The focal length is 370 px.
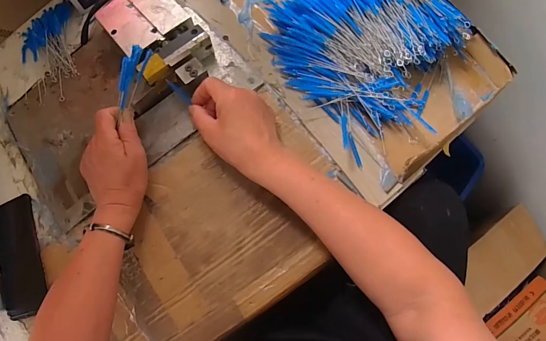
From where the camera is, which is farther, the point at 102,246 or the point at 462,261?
the point at 462,261

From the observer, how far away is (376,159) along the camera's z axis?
1.443 ft

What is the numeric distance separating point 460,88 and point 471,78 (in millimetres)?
36

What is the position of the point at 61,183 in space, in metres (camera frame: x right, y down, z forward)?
(-0.268, 0.012, 0.419)

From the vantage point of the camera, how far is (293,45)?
1.485 ft

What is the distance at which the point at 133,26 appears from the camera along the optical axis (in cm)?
43.8

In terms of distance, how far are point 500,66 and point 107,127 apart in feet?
1.800

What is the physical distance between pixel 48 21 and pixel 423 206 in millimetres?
588

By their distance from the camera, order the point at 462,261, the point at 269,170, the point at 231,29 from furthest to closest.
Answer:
the point at 231,29
the point at 462,261
the point at 269,170

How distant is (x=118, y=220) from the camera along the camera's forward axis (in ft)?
1.195

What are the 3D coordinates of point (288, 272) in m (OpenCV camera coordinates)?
(0.019, 0.114, 0.404)

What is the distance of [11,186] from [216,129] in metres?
0.316

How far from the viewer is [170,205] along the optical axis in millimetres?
422

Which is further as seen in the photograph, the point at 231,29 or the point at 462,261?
the point at 231,29

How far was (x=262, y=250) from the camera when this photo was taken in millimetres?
413

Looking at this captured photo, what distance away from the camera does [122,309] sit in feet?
1.278

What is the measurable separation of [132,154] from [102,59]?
184 millimetres

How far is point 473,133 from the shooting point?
0.894 meters

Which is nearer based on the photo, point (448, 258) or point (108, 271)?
point (108, 271)

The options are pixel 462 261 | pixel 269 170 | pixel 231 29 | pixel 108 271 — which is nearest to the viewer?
pixel 108 271

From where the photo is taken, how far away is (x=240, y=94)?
0.380 metres

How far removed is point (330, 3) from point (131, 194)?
33.9 centimetres

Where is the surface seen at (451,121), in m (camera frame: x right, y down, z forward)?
(0.244, -0.072, 0.458)
